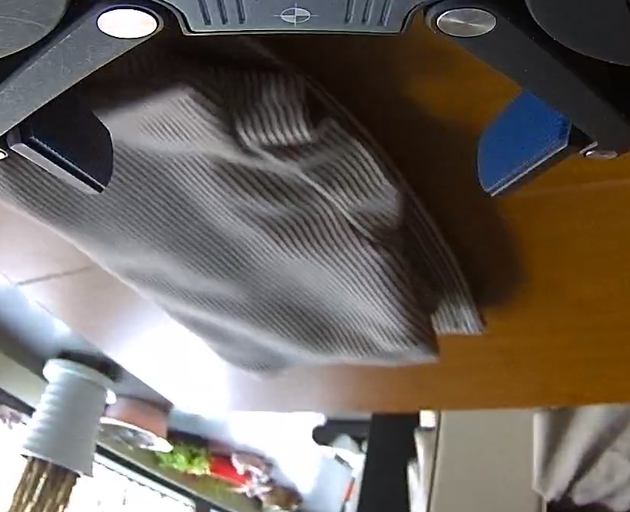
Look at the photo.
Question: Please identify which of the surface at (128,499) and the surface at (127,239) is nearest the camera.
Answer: The surface at (127,239).

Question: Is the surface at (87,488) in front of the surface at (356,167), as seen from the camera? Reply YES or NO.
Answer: NO.

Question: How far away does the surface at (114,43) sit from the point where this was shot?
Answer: Approx. 0.068 m.

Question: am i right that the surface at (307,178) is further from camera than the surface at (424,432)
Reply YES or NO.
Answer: NO.

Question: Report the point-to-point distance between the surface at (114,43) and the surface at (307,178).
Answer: Approx. 0.174 m.

